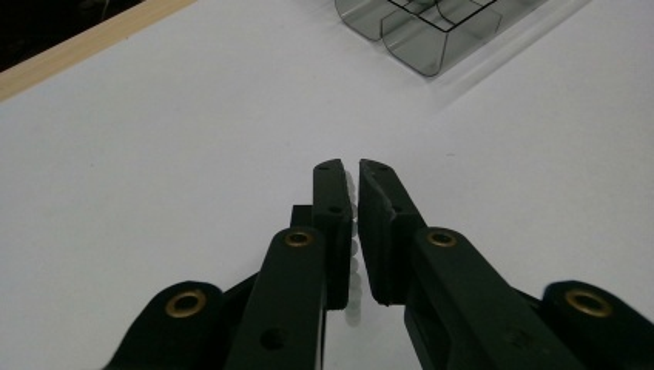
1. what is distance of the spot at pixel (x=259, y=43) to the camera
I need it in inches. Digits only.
12
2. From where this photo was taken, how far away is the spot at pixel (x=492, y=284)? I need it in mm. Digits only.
60
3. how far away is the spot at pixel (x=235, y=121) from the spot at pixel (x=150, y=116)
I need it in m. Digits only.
0.08
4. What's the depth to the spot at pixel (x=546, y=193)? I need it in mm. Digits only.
194
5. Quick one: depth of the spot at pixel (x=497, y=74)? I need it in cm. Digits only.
24
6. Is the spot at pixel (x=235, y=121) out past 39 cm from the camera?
no
